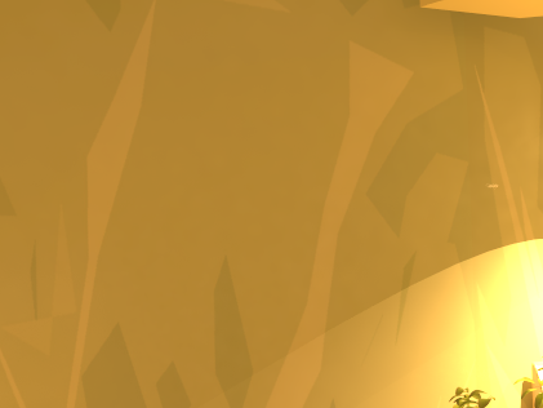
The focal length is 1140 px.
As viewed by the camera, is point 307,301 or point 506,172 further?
point 506,172

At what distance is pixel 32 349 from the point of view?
361 cm

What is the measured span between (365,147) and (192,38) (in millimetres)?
702

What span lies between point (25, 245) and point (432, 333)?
1.44 m

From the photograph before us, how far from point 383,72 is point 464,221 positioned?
2.01 ft

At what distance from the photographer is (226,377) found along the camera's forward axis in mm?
3798

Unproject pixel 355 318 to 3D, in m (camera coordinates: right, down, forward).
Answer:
(0.29, 0.40, 3.98)

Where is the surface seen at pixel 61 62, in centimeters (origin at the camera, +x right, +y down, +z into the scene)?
(-65, -44, 375)

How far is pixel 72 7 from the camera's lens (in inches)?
149

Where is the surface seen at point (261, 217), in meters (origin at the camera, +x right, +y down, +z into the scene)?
(-0.03, 0.05, 3.91)

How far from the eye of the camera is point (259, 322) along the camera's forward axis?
3860 millimetres

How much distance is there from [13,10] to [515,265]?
195 centimetres

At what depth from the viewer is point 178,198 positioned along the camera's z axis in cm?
382

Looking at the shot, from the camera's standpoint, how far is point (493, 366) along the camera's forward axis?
4140mm

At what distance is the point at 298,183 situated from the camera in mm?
3969

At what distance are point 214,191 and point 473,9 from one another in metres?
1.13

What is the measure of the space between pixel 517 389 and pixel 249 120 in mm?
1399

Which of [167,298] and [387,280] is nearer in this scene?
[167,298]

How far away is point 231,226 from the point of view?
3.87m

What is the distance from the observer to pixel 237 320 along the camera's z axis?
3836 mm
